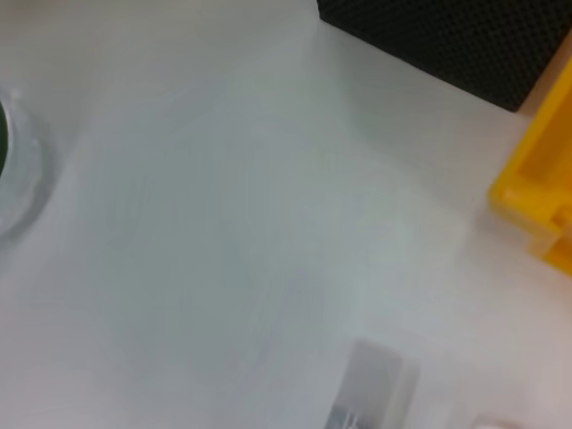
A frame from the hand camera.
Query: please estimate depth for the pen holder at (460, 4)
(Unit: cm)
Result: 16.0 centimeters
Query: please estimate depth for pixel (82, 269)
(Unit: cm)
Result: 21.1 centimeters
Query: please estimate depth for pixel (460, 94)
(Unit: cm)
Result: 20.4 centimeters
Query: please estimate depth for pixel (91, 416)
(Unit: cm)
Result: 20.2 centimeters
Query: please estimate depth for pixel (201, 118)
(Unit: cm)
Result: 21.5 centimeters
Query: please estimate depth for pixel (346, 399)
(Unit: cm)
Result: 19.3 centimeters
